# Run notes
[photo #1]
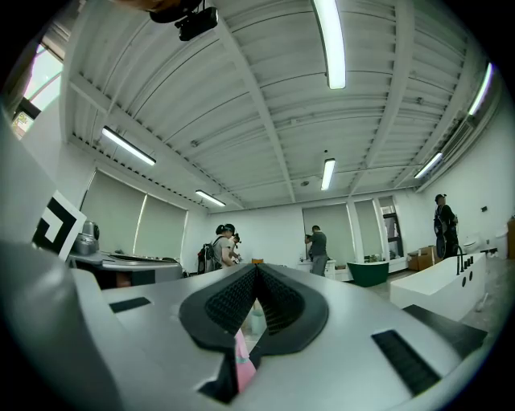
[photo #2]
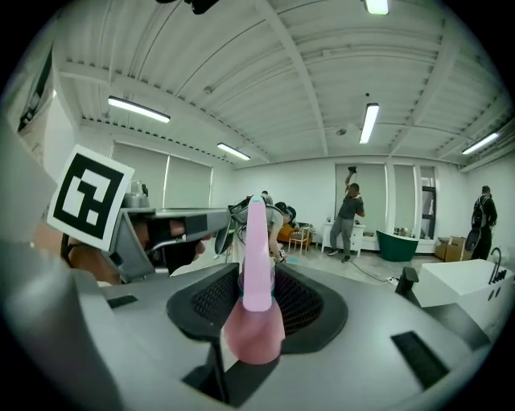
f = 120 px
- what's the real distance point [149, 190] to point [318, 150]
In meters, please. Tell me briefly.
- Straight-line distance, point [149, 190] to point [318, 150]: 5.18 meters.
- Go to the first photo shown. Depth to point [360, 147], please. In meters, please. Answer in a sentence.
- The picture puts point [360, 147] at a depth of 1.84 meters.
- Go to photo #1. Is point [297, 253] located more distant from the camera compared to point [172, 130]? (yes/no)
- yes
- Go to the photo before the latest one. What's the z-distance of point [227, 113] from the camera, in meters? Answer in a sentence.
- The estimated depth of point [227, 113] from the camera is 1.47 meters.
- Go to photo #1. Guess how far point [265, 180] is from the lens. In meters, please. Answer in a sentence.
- The distance from the camera to point [265, 180] comes out to 3.16 meters.
